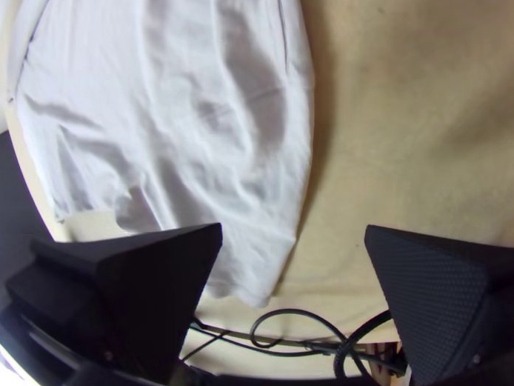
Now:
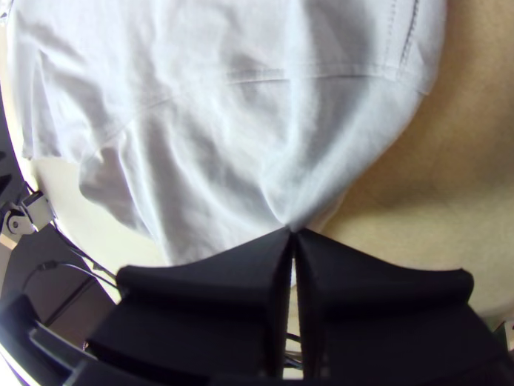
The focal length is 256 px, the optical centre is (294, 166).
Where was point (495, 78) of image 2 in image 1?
[365, 59]
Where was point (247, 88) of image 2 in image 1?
[211, 122]
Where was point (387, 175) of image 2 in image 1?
[314, 154]
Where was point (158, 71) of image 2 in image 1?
[158, 125]
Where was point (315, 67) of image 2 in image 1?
[243, 97]
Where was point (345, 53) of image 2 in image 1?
[258, 83]
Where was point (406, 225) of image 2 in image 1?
[345, 188]
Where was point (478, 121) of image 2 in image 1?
[364, 94]
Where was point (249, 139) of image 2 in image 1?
[222, 154]
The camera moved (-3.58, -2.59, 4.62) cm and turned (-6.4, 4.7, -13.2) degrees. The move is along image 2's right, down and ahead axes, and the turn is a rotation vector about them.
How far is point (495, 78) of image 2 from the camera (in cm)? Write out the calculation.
Same point in image 1: (365, 59)
Lens distortion: too large to triangulate
Estimated depth ≈ 6.9 cm
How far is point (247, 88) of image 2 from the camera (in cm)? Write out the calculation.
Same point in image 1: (211, 122)
Lens distortion: small
With the camera's turn undone = (211, 122) rotated by (6.4, -4.7, 13.2) degrees = (201, 69)
Shift in x = 201 - 247 = -46 px
Pixels from centre = 201 - 294 = -93 px
Depth = (focal length · move right - pixels from centre · move ahead) / shift = (256 · (-3.58) - (-93) · 4.62) / (-46) = (-916.48 - (-429.66)) / (-46) = -486.82 / (-46) = 10.6 cm
